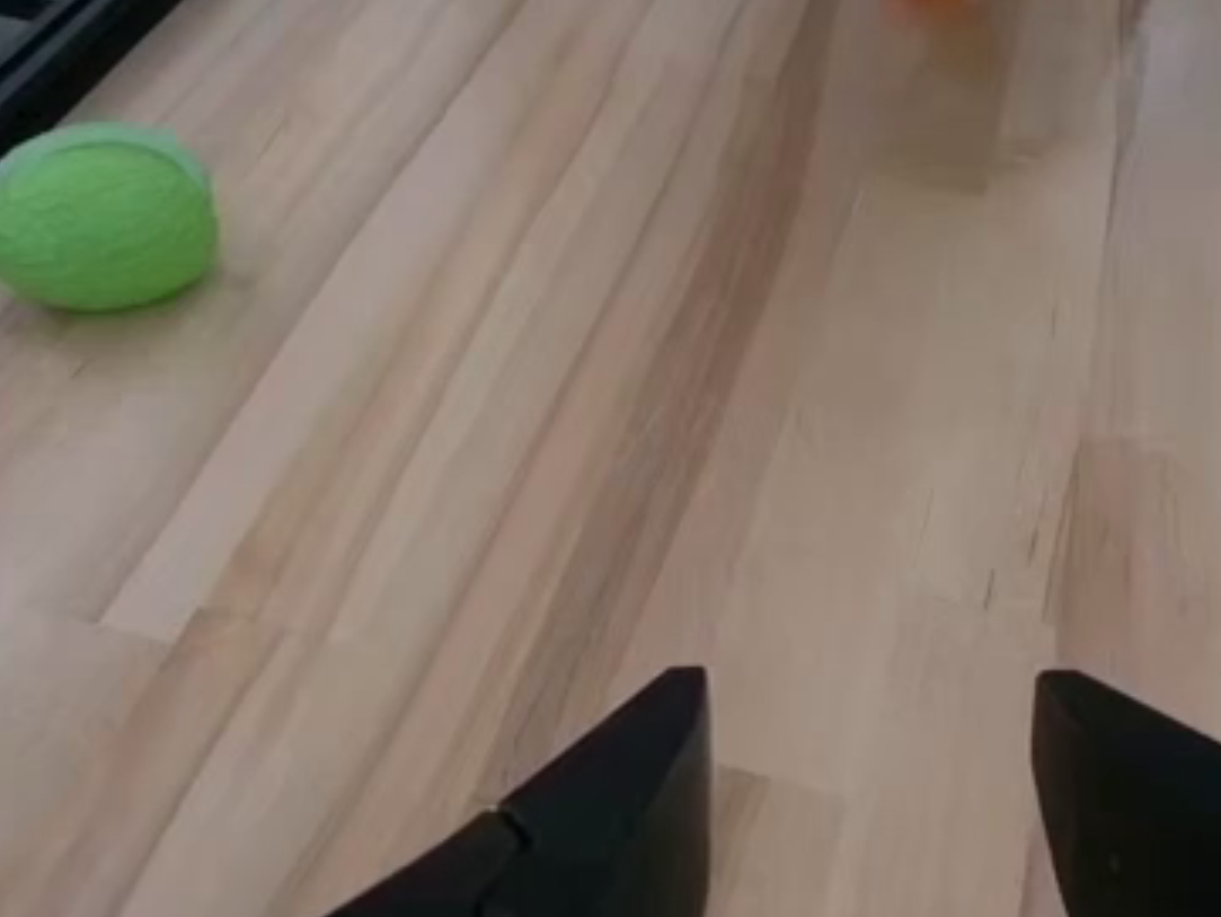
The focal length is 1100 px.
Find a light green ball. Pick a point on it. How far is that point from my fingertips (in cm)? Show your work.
Where the fingertips would meet: pixel (879, 730), depth ~ 11.0 cm
Light green ball: pixel (89, 235), depth ~ 33.1 cm
Forward = object depth - fingertip depth = 33.1 - 11.0 = 22.1 cm
Right of the fingertips ~ -22.0 cm
Down from the fingertips ~ -11.2 cm
Distance = sqrt(forward**2 + right**2 + down**2) = sqrt(22.1**2 + (-22.0)**2 + (-11.2)**2) = 33.1 cm
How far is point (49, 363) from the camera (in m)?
0.341
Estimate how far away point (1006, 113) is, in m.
0.442
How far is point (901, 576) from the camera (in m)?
0.318
